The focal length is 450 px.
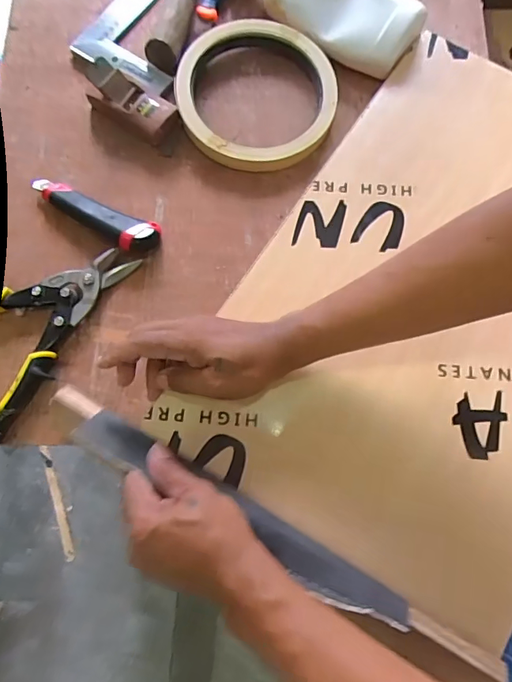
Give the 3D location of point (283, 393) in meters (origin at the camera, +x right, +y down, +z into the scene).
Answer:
(0.027, 0.050, 0.434)

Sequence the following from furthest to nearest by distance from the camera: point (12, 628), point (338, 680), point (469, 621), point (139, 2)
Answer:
point (12, 628)
point (139, 2)
point (469, 621)
point (338, 680)

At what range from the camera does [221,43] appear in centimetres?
54.3

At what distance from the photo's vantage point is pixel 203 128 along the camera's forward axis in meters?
0.51

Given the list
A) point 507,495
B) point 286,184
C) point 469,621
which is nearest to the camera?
point 469,621

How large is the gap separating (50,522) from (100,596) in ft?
0.74

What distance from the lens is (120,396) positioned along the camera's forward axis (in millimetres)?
464

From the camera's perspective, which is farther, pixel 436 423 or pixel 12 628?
pixel 12 628

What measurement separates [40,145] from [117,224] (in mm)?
153

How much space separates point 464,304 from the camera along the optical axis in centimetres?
32.6

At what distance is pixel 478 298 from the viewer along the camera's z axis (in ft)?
1.05

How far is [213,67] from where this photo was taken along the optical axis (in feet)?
1.83

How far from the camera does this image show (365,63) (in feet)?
1.79

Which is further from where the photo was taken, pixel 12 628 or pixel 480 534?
pixel 12 628

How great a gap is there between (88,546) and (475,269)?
1.15 meters

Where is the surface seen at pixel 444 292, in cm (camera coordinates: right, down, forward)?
(13.5, -3.5, 32.4)

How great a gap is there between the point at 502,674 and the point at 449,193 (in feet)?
1.44

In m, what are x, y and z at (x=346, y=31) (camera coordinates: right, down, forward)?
(0.106, -0.364, 0.532)

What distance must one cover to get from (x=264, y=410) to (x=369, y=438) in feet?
0.33

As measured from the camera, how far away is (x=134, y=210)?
0.51 metres

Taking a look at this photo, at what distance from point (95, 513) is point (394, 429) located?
3.233 feet

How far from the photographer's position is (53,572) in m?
1.13

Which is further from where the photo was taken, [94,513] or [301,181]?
[94,513]
